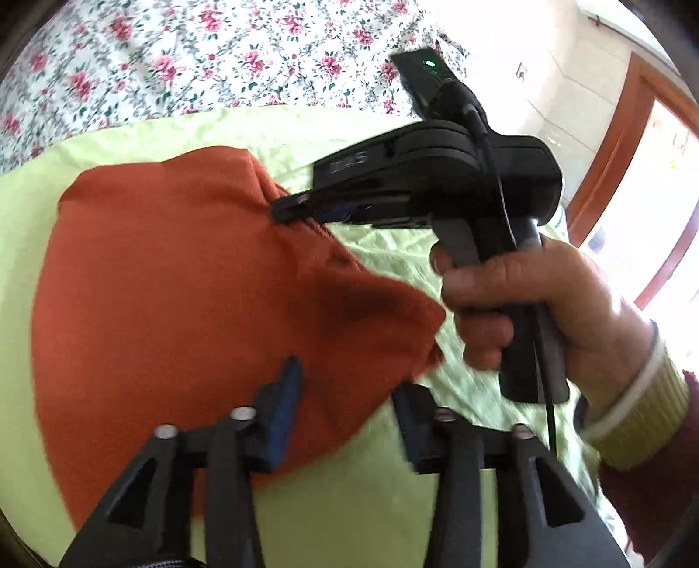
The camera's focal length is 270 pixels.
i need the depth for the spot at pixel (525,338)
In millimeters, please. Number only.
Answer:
98
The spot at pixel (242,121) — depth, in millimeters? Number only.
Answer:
365
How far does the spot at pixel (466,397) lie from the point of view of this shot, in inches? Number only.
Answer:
7.5
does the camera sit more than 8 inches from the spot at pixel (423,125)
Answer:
Nope.
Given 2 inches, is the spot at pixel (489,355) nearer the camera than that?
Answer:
Nope.
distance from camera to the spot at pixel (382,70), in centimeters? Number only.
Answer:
46.1
